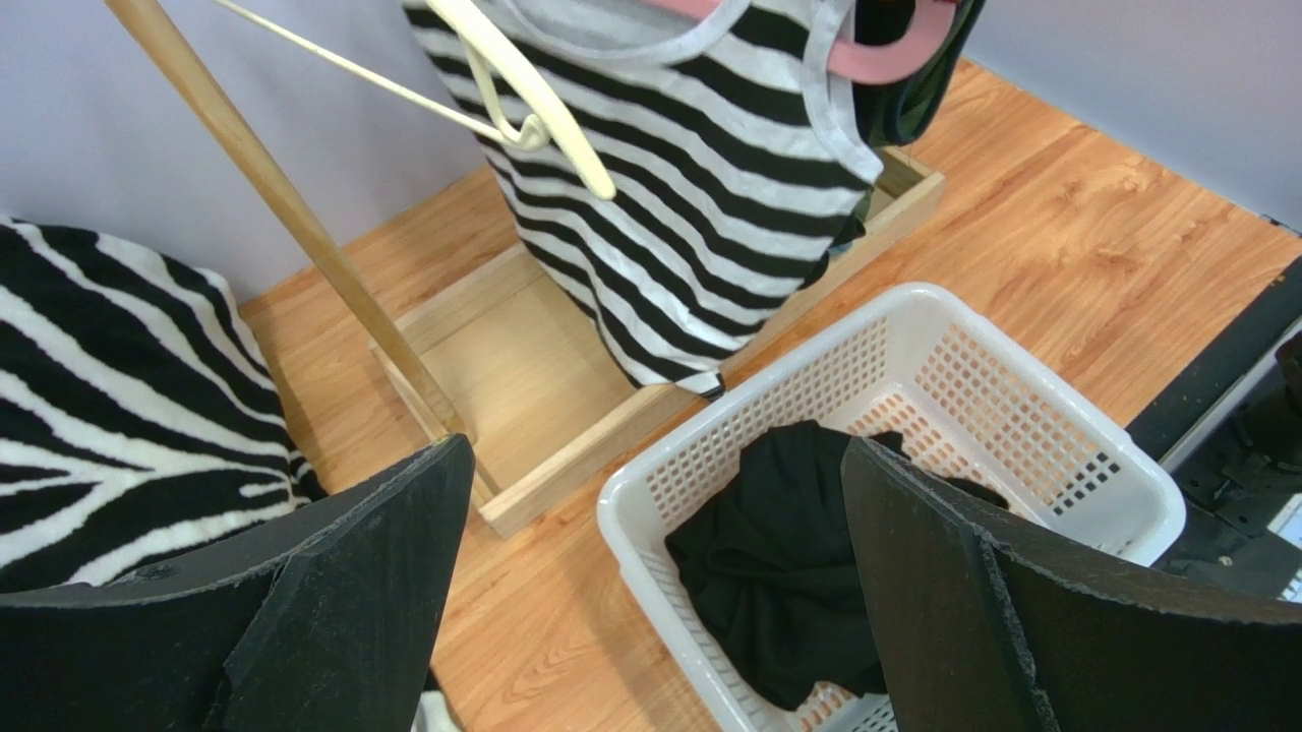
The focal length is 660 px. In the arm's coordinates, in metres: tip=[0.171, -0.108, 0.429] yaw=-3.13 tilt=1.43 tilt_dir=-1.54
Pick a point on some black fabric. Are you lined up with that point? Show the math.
Black fabric: pixel (761, 552)
Where the gripper would land if it went straight down: (705, 665)
Gap right in the picture ≈ 0.042 m
Gap up in the picture ≈ 0.081 m
Picture right, in the arm's axes = (cos(yaw), sin(yaw)) = (cos(-3.13), sin(-3.13)) = (-1.000, -0.012)
Picture up, in the arm's axes = (-sin(yaw), cos(yaw)) = (0.012, -1.000)
Move = gap right · picture right + gap up · picture up = 0.042 · (-1.000, -0.012) + 0.081 · (0.012, -1.000) = (-0.041, -0.082) m
Target = tip + move = (0.171, -0.108) + (-0.041, -0.082) = (0.130, -0.190) m
Length of the move = √((-0.041)² + (-0.082)²) = 0.092 m
Lined up (within 0.02 m)? 0.092 ≥ 0.02, so no
